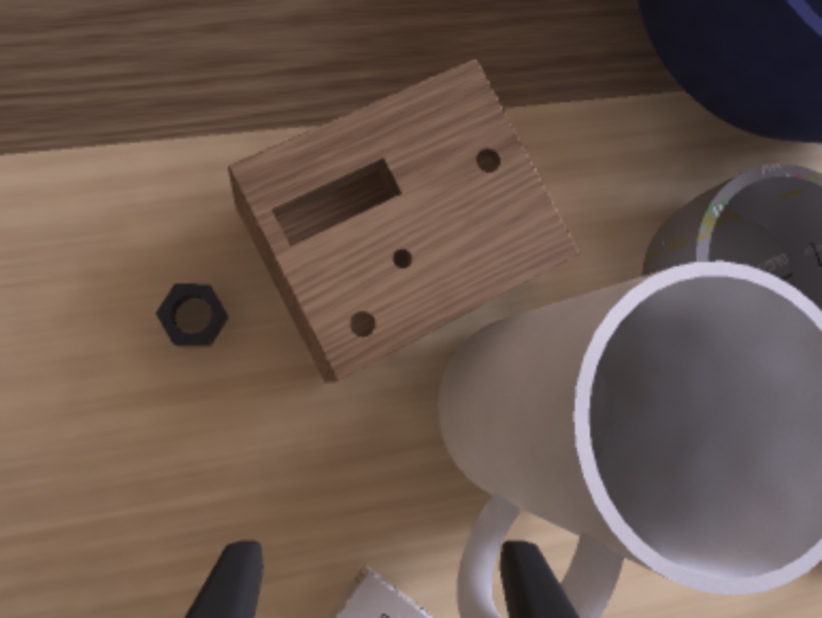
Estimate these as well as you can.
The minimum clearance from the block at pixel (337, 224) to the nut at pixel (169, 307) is 1.9 cm.
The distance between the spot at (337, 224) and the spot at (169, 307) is 6.3 cm.
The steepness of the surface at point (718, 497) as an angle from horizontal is 90°.
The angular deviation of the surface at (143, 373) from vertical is 90°.
